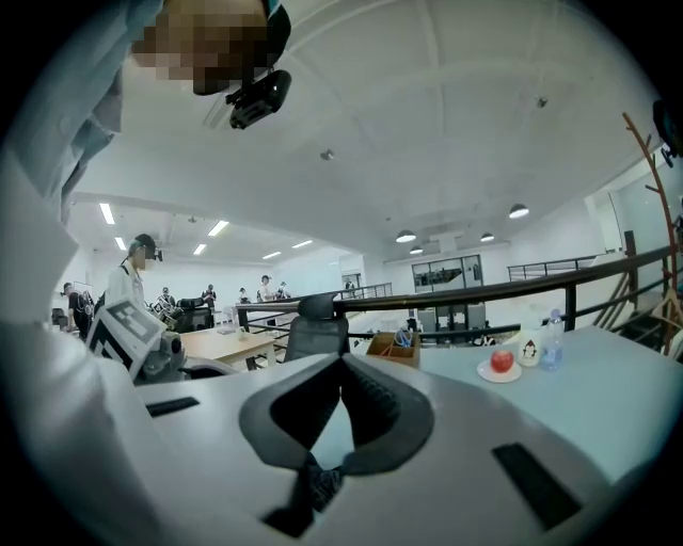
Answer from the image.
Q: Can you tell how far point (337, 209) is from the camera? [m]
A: It's 3.818 meters away.
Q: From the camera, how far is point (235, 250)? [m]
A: I'd estimate 5.584 meters.
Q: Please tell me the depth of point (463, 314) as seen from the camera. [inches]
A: Roughly 252.8 inches.
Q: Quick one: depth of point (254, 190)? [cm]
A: Approximately 212.1 centimeters.
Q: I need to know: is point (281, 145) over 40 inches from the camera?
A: yes
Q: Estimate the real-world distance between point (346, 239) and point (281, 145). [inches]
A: Best guess: 102.3 inches.
